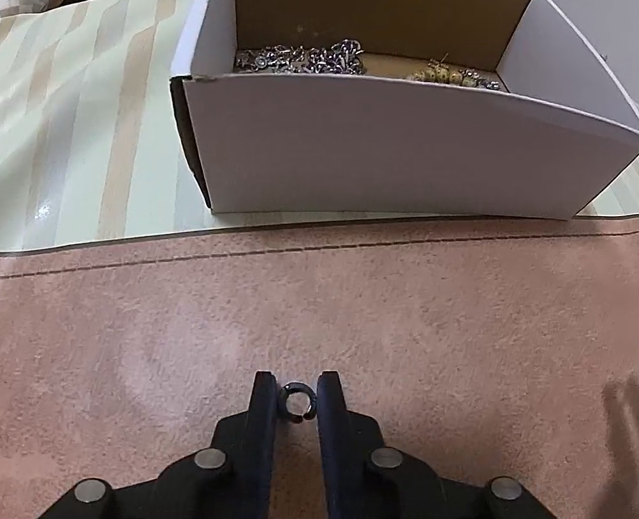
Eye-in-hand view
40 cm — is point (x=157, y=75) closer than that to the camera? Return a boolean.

true

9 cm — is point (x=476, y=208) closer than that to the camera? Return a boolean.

false

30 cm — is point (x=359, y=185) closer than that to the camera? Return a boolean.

true

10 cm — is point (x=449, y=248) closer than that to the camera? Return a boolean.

false

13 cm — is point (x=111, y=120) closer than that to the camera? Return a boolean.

false

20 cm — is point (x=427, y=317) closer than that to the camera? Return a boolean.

true

